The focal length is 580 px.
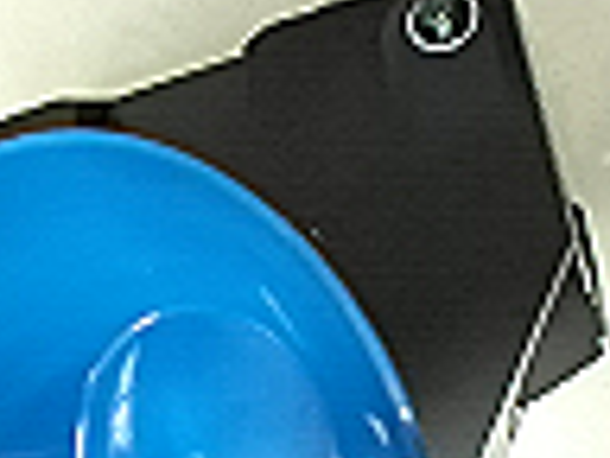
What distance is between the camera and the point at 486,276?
386 mm

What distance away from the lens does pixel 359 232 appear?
0.429 meters

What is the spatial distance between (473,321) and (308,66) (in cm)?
24.6

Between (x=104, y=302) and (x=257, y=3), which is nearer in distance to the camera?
(x=104, y=302)

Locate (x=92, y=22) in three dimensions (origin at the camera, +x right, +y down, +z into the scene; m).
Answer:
(-0.318, -0.309, 0.864)

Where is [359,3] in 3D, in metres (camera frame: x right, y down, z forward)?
(0.045, -0.186, 0.477)

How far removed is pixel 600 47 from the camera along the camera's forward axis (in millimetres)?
662

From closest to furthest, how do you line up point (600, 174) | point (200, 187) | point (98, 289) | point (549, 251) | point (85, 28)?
point (200, 187) < point (98, 289) < point (549, 251) < point (600, 174) < point (85, 28)

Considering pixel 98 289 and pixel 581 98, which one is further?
pixel 581 98

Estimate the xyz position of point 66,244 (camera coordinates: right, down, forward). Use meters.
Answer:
(-0.069, 0.005, 0.166)

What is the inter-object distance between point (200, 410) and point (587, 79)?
646mm

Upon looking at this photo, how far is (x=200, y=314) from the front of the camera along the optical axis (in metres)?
0.181

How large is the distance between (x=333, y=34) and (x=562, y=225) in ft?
0.784

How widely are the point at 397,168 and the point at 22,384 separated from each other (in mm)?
313

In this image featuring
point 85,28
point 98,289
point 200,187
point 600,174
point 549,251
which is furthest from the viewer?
point 85,28

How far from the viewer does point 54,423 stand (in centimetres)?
18.5

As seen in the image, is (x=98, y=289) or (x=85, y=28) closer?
(x=98, y=289)

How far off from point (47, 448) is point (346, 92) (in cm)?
35.3

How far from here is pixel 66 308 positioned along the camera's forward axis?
178 millimetres

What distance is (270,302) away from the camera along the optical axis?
0.156 m

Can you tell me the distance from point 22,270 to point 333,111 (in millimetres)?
332

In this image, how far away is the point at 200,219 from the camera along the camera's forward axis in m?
0.149

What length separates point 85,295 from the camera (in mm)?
177
